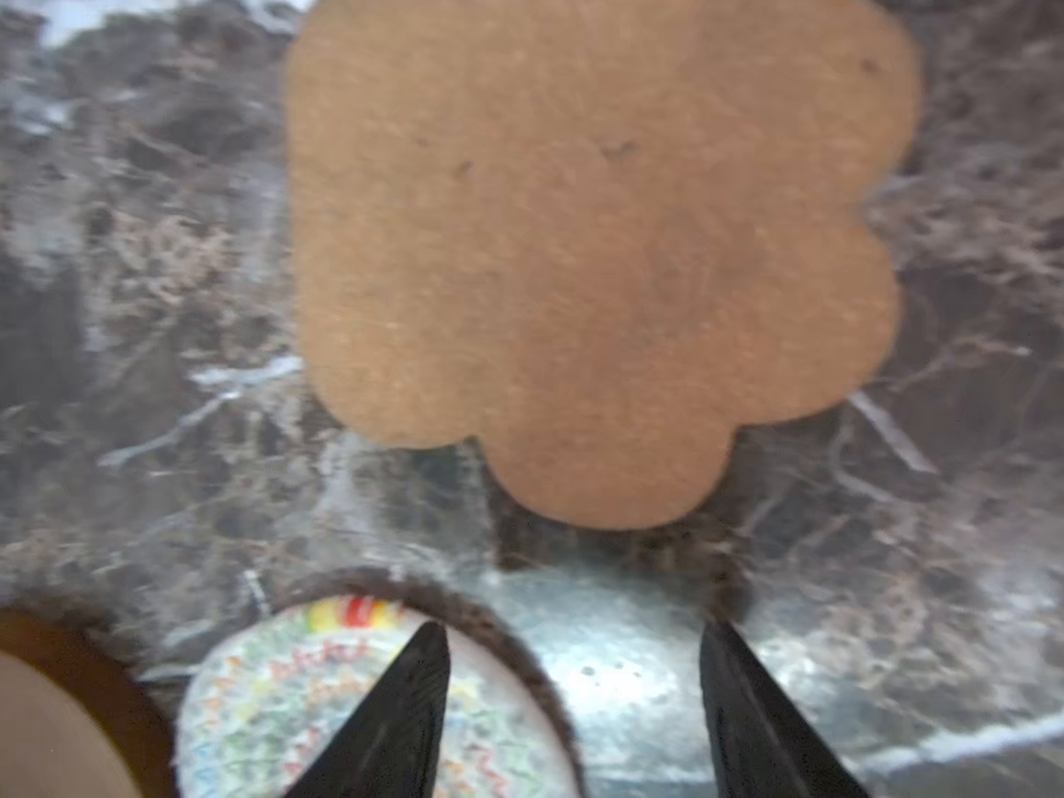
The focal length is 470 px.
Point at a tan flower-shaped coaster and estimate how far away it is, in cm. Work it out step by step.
Location: (591, 147)
Opposite edges: (295, 244), (880, 244)
Size in pixels = 880 - 295 = 585 px
Real size ~ 12.2 cm
Depth = focal length * real size / size in pixels = 470 * 12.2 / 585 = 9.8 cm
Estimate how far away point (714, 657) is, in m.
0.084
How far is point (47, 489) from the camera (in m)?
0.127
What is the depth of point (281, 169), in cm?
10.5
